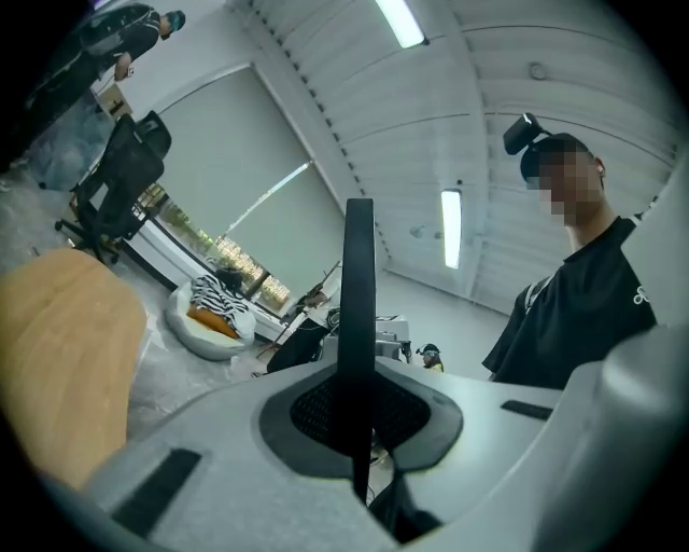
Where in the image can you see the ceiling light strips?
(401, 19)

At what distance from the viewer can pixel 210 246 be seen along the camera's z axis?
171.4cm

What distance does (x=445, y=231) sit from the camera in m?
1.745

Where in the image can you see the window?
[206,246]

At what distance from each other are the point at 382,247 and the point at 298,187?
2177mm

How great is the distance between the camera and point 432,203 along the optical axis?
1.989 m

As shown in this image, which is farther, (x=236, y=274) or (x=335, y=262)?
(x=335, y=262)

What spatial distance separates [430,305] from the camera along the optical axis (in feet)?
9.511

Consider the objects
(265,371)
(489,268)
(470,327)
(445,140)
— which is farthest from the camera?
(470,327)

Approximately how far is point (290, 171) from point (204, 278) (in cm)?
182.8

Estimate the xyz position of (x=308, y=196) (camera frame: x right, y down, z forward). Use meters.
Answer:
(-0.641, -1.253, 2.394)

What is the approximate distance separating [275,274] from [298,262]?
1.434ft

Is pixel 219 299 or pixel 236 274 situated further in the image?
pixel 236 274

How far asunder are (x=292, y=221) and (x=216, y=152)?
1.405 meters

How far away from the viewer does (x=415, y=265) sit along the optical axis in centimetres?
335.6

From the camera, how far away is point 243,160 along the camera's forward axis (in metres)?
1.614

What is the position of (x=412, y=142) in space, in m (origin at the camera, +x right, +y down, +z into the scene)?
(0.741, -1.536, 1.498)

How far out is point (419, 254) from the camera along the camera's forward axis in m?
3.004

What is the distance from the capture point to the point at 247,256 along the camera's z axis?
2078 mm
